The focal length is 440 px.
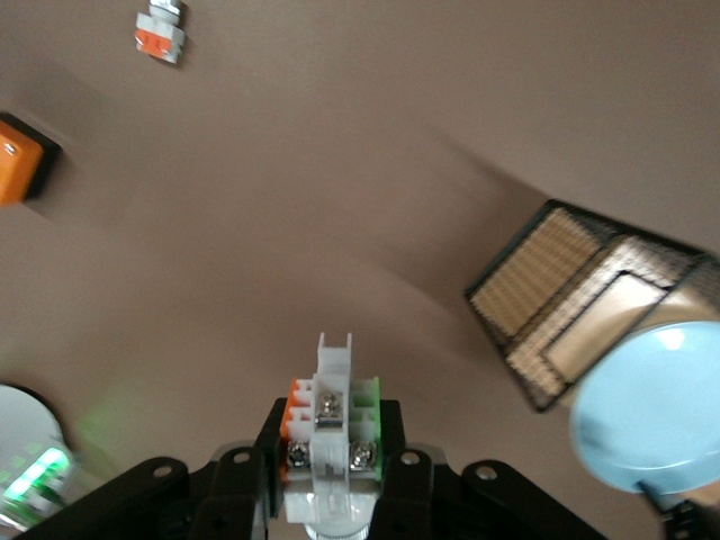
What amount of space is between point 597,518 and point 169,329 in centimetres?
69.3

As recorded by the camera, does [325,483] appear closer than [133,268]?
Yes

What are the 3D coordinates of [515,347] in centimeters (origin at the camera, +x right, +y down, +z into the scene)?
(14.4, 6.8, 41.1)

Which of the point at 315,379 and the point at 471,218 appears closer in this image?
the point at 315,379

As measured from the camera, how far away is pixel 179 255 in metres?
0.544

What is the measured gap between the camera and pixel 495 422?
2.009 ft

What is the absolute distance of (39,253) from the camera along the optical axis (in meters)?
0.545

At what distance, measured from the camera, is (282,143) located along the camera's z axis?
1.643 ft

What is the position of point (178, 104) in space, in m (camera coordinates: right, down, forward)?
(-0.209, -0.193, 0.489)

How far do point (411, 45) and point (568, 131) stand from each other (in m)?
0.202

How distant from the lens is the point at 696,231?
0.526 metres

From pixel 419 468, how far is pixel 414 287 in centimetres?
44.3

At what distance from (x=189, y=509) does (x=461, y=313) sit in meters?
0.487

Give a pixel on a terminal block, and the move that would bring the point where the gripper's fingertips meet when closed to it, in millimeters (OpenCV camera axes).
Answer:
[329, 432], offset (1, -18, -43)

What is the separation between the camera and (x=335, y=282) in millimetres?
552

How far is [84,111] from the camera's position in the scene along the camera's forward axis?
493mm

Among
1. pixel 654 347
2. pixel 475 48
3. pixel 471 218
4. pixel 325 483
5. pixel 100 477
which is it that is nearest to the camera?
pixel 325 483

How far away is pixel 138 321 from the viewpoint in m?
0.572
